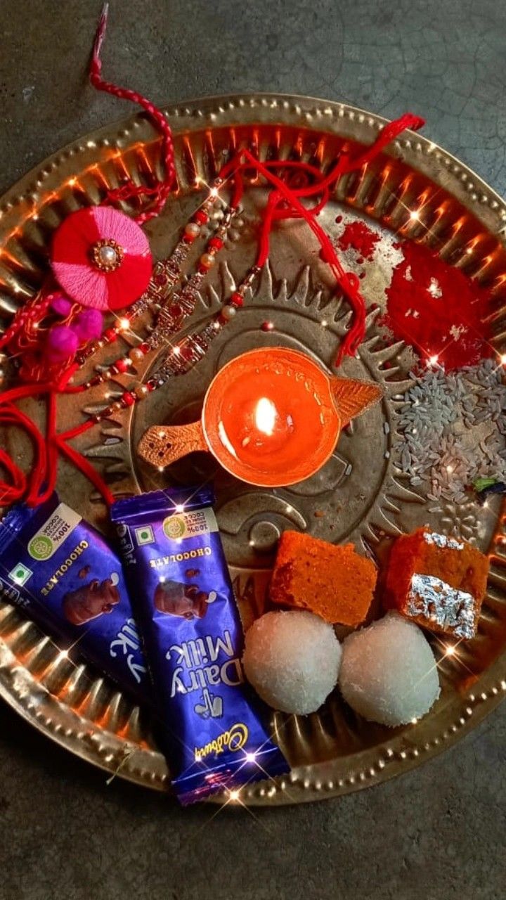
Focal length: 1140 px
1. Let's figure out how wide the sweet square piece near x=438, y=582 is. (in inches)
1.5 inches, roughly.
2. How wide must the gripper open to fit around the purple chocolate wrapper near x=195, y=642, in inches?
It measures about 1.5 inches.
3. teleop here, will the lit clay diya near x=266, y=418 fit between the pads at 1 inch open? Write 1 for yes and 0 for no.
0
4. How long is the purple chocolate wrapper near x=195, y=642, as best you can tell, in inches?
Somewhere around 4.7 inches.
5. How far is the purple chocolate wrapper near x=195, y=642 from the lit clay diya near x=266, y=418, in inches?
Roughly 3.7 inches in a straight line.
